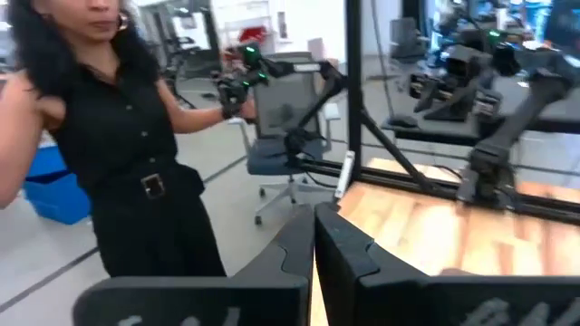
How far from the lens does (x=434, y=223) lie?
746mm

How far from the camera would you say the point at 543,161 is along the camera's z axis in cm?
248.1

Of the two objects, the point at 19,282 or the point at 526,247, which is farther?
the point at 19,282

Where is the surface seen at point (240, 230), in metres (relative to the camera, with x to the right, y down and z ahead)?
(-0.336, 0.469, 2.119)

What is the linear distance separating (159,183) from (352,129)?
0.570 metres

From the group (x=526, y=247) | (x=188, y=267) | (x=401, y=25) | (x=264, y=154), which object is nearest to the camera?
(x=526, y=247)

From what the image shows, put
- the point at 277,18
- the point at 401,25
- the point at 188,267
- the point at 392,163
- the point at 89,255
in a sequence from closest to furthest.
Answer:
the point at 188,267 < the point at 392,163 < the point at 89,255 < the point at 401,25 < the point at 277,18

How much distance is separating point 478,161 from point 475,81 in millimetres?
276

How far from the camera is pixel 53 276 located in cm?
197.3

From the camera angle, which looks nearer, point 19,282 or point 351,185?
point 351,185

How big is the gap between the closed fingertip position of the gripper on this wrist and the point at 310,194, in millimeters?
2255

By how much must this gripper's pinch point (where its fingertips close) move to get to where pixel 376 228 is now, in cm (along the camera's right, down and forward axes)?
(21.8, 14.4, 64.4)

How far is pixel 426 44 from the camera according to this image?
4959 mm

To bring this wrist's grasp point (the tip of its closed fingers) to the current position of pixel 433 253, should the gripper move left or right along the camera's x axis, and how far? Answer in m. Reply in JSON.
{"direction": "right", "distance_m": 0.318}

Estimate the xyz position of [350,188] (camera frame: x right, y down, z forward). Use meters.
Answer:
(0.199, 0.074, 0.931)

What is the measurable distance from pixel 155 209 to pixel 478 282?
86.2 cm

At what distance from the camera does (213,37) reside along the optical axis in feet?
19.100

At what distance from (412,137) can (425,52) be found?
4.617m

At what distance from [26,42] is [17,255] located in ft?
7.974

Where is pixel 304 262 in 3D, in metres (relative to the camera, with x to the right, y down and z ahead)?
(0.004, 0.021, 0.064)

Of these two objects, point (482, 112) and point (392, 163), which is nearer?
point (482, 112)

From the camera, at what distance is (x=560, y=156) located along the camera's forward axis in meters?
2.521

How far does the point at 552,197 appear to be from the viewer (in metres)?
0.765

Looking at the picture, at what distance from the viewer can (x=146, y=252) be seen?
31.91 inches

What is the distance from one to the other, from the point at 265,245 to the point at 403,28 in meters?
4.579

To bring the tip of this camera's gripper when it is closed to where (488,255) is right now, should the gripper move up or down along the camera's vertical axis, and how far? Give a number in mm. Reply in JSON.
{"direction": "down", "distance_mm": 178}

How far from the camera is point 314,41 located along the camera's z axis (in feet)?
19.649
